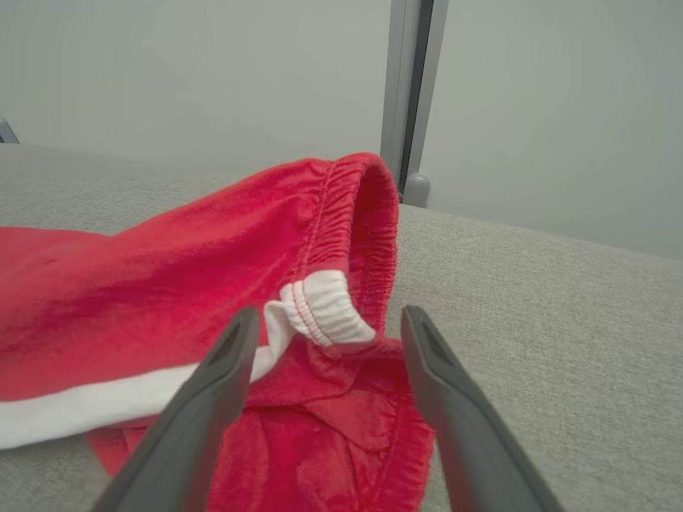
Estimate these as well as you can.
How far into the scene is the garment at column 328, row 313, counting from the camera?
0.100 m.
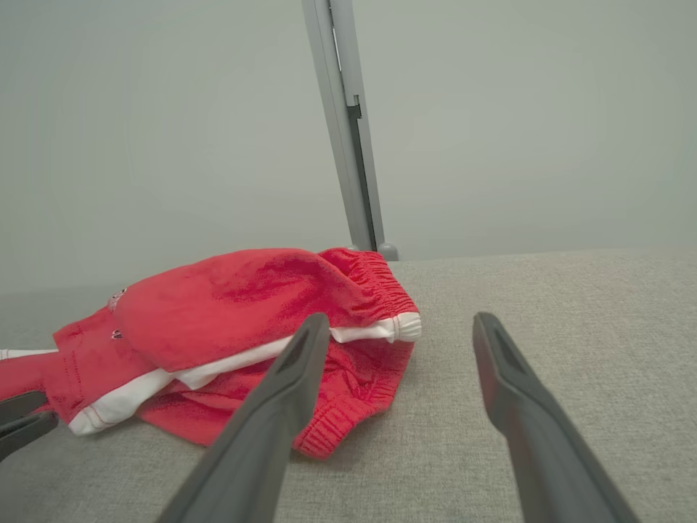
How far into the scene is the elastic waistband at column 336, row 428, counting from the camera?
0.161 m.
